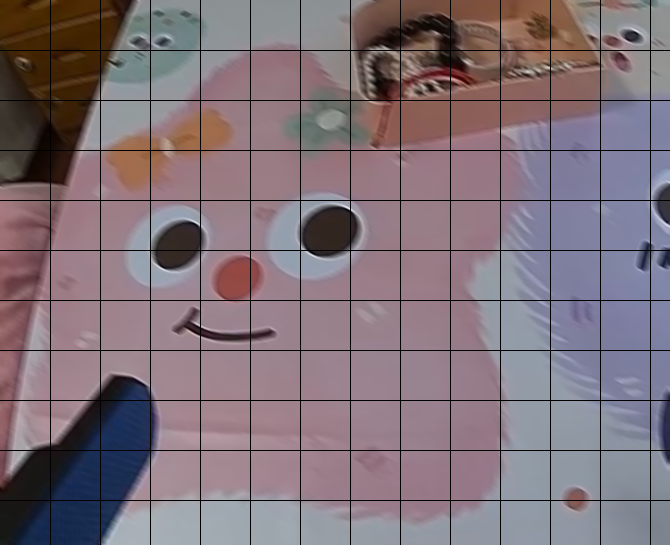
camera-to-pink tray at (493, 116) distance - 41.6 cm
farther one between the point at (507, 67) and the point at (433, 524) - the point at (507, 67)
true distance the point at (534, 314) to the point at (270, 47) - 33.9 cm
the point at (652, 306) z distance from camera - 33.7 cm
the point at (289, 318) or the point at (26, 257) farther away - the point at (26, 257)
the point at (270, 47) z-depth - 52.3 cm
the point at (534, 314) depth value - 35.3 cm
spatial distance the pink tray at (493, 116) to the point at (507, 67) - 5.3 cm
